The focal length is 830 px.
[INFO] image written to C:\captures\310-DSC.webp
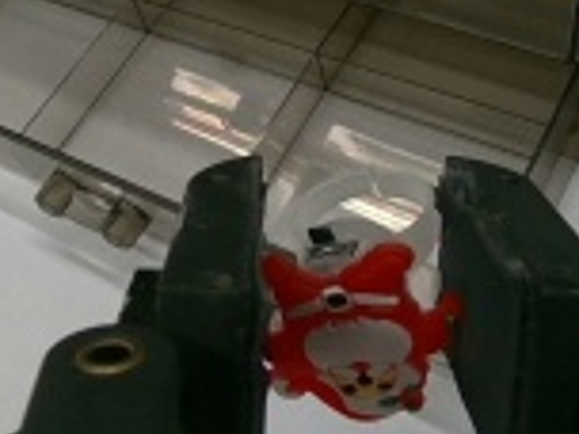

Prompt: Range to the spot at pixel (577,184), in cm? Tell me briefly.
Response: It's roughly 22.7 cm from the lens.

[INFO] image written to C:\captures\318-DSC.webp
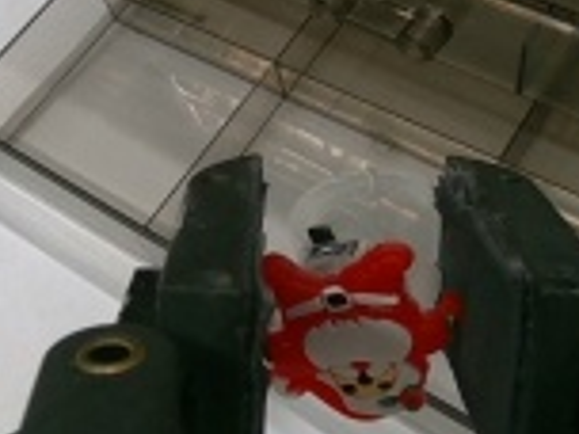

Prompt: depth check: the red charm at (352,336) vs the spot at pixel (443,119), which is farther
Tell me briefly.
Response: Farther: the spot at pixel (443,119)

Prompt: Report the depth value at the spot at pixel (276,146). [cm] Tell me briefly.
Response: Its depth is about 24.7 cm.

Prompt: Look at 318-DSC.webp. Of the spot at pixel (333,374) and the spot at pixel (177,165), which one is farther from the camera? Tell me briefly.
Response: My answer is the spot at pixel (177,165).

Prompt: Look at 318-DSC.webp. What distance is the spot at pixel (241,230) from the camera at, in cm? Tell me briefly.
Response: Roughly 8.4 cm from the viewpoint.

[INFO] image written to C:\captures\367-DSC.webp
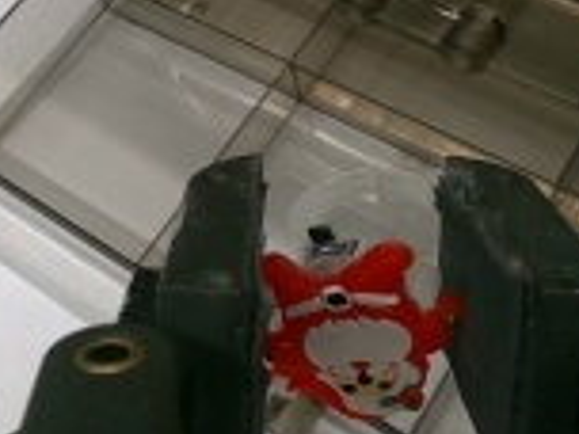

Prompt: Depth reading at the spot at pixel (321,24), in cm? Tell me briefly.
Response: The spot at pixel (321,24) sits about 23.1 cm away.

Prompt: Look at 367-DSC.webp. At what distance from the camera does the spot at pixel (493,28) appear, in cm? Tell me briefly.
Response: Maybe 15.9 cm.

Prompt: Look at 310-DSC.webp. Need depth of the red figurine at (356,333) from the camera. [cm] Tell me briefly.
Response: Roughly 8.8 cm from the viewpoint.

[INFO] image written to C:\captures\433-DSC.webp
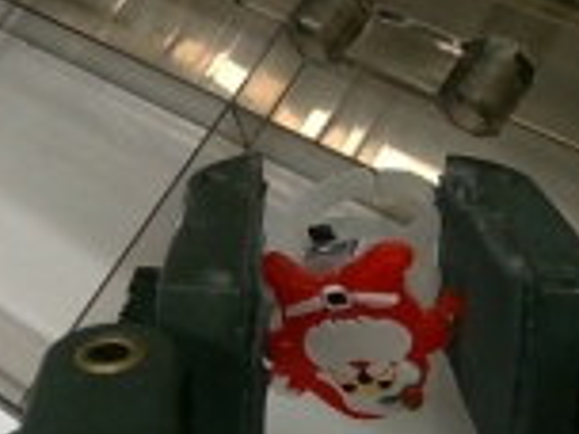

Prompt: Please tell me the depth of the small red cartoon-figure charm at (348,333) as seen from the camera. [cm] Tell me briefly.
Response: Around 8.7 cm.

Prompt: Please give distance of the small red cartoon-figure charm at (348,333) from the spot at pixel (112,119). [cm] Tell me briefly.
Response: About 10.9 cm.

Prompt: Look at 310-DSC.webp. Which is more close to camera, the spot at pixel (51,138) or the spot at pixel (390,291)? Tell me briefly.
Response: Closer: the spot at pixel (390,291)

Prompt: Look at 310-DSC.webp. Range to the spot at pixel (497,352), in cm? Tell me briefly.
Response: That's 7.8 cm.

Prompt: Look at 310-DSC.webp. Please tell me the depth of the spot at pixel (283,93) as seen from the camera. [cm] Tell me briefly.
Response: Somewhere near 26.1 cm.

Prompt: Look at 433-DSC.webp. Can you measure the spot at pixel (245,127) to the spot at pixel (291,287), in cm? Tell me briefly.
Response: The distance is about 9.2 cm.

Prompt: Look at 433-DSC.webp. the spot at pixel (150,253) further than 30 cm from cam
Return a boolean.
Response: False

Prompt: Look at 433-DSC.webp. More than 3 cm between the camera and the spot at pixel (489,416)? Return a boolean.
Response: True

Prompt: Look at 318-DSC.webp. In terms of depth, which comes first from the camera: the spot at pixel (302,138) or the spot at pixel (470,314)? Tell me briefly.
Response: The spot at pixel (470,314) is closest.

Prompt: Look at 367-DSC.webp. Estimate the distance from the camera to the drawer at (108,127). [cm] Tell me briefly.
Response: It's 23.1 cm away.

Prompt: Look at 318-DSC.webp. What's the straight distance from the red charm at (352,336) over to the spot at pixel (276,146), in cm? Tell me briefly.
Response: ~16.1 cm

